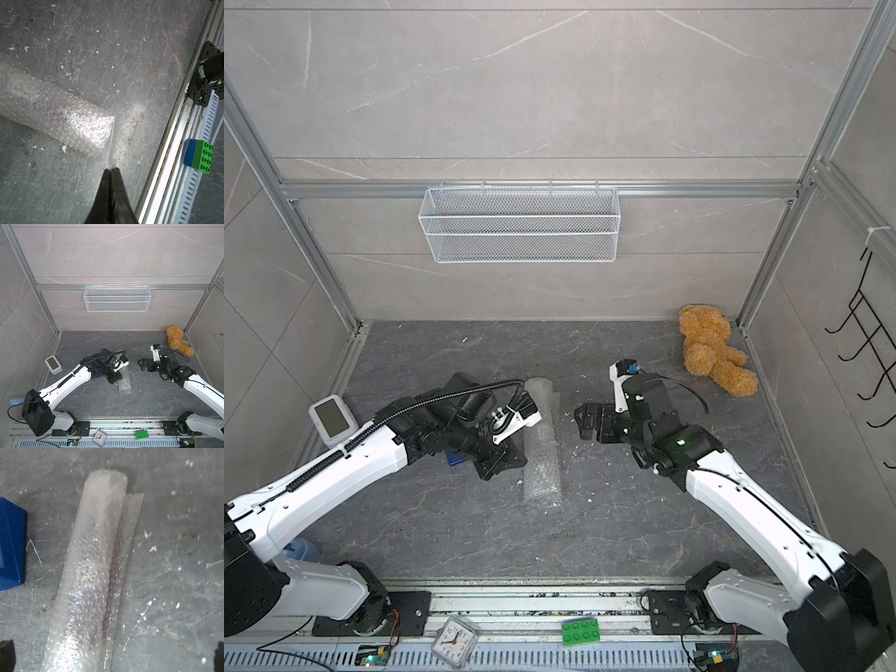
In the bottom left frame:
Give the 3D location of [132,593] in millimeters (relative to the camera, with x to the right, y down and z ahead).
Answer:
(30, 44, 305)

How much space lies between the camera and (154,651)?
27.6cm

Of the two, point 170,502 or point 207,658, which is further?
point 170,502

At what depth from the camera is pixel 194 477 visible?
0.31 m

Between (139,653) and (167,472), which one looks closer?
(139,653)

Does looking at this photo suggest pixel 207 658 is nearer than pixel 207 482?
Yes

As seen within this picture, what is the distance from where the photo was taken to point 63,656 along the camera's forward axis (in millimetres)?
259

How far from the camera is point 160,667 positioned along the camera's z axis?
0.27m

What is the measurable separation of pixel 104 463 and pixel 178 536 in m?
0.21

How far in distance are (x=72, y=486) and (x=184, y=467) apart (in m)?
0.22

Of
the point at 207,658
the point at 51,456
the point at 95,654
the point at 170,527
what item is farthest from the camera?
the point at 51,456

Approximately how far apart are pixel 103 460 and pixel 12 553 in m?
0.24

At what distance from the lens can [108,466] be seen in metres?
0.38

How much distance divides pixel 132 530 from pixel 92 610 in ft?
0.43

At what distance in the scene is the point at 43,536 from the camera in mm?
406

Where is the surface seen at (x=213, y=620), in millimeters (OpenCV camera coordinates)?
(125, 67, 255)

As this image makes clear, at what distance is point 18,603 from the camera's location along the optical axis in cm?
39.0

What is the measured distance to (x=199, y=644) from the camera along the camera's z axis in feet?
0.84

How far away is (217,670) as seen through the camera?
0.337ft

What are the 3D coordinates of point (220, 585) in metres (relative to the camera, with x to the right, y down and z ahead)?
(0.138, 0.028, 0.260)

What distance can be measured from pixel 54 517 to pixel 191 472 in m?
0.27

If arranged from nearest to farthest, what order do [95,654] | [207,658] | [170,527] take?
1. [207,658]
2. [95,654]
3. [170,527]

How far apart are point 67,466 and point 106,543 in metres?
0.24
